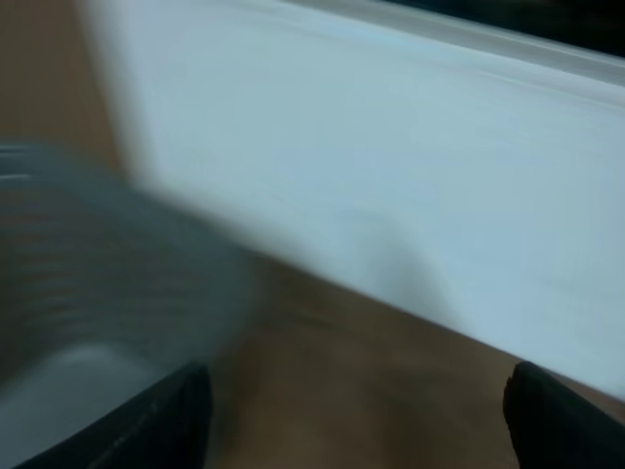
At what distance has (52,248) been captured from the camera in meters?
0.426

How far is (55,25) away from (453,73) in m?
0.484

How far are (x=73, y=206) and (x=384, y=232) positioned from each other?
0.345 m

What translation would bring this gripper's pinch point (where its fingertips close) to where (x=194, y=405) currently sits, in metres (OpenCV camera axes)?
(-0.035, 0.003, 0.000)

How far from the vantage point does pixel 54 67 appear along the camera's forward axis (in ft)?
1.855

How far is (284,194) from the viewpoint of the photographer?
2.010ft

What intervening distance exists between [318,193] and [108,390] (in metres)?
0.334

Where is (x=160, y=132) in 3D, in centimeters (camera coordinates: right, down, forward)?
(-23.0, -15.7, 67.6)

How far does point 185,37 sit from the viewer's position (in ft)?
1.772

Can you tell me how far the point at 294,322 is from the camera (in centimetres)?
59.3

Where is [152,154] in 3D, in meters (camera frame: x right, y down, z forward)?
(-0.257, -0.130, 0.719)

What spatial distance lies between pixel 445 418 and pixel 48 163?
485 millimetres

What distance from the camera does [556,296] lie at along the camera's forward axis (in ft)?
1.525

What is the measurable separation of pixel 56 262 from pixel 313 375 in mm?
306

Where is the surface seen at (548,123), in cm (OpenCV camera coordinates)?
(21.8, -10.3, 36.7)

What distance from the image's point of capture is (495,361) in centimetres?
54.8

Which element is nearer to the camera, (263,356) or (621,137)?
(621,137)

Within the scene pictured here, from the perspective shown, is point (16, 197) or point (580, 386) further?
point (580, 386)

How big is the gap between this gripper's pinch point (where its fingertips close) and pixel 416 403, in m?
0.460

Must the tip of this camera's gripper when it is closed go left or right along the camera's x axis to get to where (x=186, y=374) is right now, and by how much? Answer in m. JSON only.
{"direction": "left", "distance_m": 0.036}

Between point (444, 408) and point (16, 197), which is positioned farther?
point (444, 408)

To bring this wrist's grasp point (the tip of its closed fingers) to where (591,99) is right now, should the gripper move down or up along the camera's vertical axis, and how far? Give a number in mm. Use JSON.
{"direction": "up", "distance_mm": 150}

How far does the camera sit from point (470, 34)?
37.9cm

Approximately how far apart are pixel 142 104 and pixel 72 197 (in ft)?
1.032

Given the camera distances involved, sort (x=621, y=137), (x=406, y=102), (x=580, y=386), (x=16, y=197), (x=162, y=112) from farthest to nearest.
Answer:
(x=162, y=112) > (x=580, y=386) > (x=406, y=102) > (x=16, y=197) > (x=621, y=137)

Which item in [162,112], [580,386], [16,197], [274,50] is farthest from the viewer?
[162,112]

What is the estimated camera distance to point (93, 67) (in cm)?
59.9
